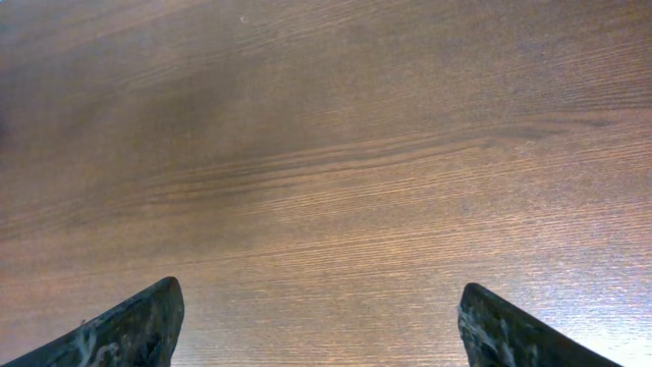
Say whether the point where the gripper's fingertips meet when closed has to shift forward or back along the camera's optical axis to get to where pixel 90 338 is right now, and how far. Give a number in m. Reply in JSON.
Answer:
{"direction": "back", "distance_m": 0.033}

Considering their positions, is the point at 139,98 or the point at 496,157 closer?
the point at 496,157

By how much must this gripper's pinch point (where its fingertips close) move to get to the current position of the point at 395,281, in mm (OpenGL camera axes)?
(66, -56, -206)

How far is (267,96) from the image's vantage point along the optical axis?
0.38 metres

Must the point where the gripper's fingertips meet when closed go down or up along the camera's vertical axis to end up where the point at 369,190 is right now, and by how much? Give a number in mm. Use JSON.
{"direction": "up", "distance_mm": 27}

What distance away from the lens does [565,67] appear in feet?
1.00

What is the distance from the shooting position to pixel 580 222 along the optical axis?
0.898ft

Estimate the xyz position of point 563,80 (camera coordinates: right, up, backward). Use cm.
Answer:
(22.2, 9.4, -30.2)

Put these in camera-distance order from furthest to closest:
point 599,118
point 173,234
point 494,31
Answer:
point 173,234 → point 494,31 → point 599,118

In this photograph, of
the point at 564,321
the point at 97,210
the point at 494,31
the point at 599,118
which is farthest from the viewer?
the point at 97,210

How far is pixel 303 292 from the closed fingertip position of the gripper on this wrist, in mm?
239

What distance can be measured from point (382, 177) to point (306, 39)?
0.19 meters

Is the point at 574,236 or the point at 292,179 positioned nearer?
the point at 574,236

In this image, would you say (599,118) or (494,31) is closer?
(599,118)

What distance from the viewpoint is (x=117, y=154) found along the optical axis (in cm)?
42.1

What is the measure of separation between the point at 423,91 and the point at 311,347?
0.27 metres

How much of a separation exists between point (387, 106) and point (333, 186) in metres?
0.10

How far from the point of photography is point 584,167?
28.2 cm

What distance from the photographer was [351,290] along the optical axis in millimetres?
310

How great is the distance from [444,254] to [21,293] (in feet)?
1.66

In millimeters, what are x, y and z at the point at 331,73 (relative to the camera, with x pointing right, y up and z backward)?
(9, 120, -366)

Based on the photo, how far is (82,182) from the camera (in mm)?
426

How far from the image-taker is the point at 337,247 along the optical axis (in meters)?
0.32

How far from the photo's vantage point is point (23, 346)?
15.44 inches

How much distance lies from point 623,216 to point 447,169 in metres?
0.14

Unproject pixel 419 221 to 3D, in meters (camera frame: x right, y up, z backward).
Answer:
(0.089, -0.037, -0.308)

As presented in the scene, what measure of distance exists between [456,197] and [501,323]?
0.24 m
